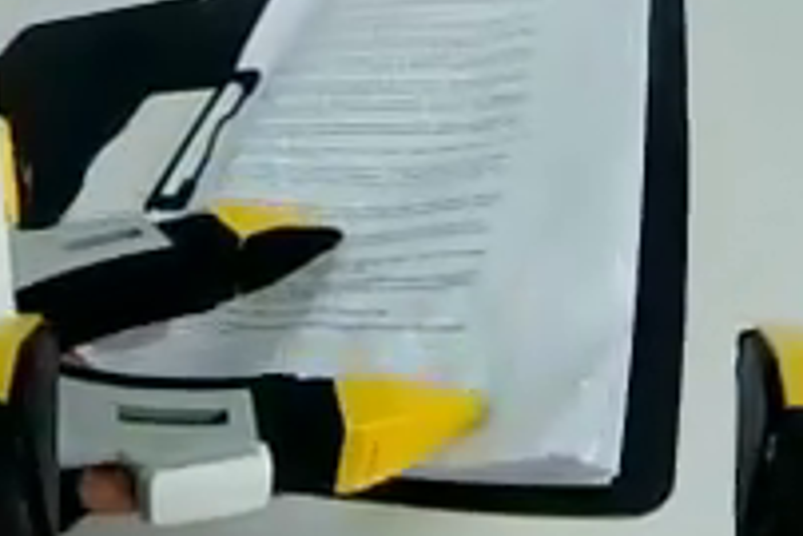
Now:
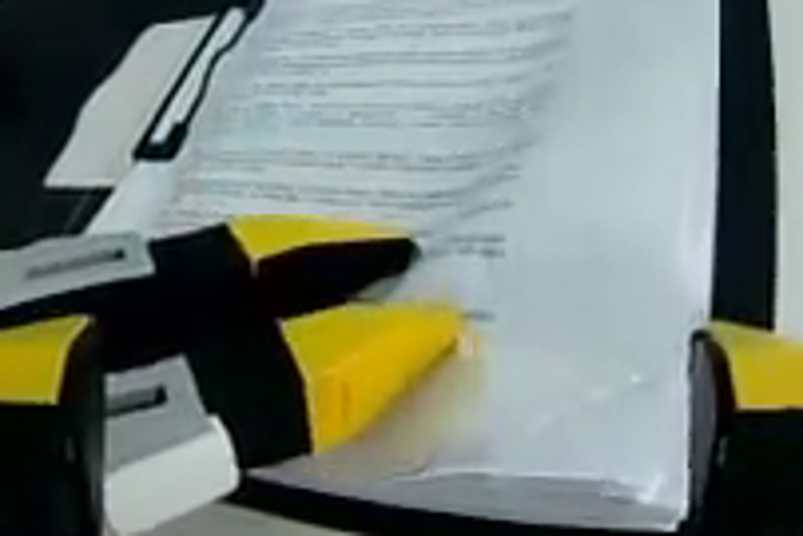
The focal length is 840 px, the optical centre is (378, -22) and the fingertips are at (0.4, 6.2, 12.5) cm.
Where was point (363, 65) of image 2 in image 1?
[348, 133]
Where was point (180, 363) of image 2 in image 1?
[244, 394]
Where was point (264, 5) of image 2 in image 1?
[259, 81]
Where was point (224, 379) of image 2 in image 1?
[273, 411]
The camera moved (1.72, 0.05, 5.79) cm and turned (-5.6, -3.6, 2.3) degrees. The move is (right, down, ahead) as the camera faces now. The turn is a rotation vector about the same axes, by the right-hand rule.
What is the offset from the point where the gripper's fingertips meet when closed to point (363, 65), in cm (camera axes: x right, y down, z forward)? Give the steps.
In image 1: (348, 133)
Lens distortion: small
Corrected for the turn = (348, 133) rotated by (5.6, 3.6, -2.3) degrees = (405, 49)
Disparity in x = 405 - 363 = 42 px
Pixels from centre = 405 - 378 = 27 px
Depth = (focal length * move right - pixels from centre * move ahead) / disparity = (840 * 1.72 - 27 * 5.79) / 42 = (1444.8 - 156.33) / 42 = 1288.47 / 42 = 30.7 cm
Right of the camera = (x - centre x) * depth / focal length = (363 - 378) * 30.7 / 840 = -0.5 cm
Down from the camera = (y - centre y) * depth / focal length = (65 - (-22)) * 30.7 / 840 = 3.2 cm
From the fingertips = (right, down, depth) - fingertips = (-0.5, 3.2, 30.7) - (0.4, 6.2, 12.5) = (-0.9, -3.0, 18.2) cm
Between the fingers? no
